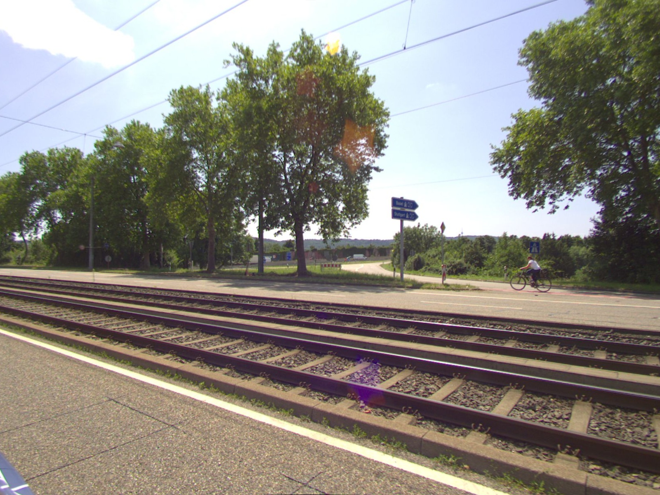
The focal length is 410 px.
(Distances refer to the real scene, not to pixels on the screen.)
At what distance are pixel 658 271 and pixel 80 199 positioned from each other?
2278 inches

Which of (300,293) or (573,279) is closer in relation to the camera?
(300,293)

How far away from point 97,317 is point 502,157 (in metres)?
26.5

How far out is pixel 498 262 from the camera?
4398cm

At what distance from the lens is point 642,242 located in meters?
25.8

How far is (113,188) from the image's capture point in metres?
48.2

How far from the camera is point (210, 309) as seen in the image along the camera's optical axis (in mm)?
12736

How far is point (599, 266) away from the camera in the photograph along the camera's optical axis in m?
27.9

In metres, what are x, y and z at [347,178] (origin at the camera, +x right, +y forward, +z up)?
(1.19, 27.66, 4.49)

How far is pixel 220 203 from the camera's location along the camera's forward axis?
115ft

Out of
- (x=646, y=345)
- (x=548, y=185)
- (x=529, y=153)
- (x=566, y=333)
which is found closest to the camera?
(x=646, y=345)

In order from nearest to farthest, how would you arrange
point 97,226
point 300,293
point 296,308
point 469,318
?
point 469,318, point 296,308, point 300,293, point 97,226

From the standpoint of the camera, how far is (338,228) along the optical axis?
32923 mm

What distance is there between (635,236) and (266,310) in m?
26.1

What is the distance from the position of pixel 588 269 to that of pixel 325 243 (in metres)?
18.2

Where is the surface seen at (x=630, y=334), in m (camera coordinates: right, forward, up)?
(5.39, 7.62, -1.52)

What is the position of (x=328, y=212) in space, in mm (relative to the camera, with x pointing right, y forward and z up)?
(-182, 33228, 2724)

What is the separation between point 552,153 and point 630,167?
654cm

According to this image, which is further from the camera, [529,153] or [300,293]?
[529,153]

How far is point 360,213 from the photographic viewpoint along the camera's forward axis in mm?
37372

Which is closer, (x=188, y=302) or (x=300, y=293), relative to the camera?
(x=188, y=302)

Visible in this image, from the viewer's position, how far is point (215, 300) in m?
13.9

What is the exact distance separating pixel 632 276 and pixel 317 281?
18.9m
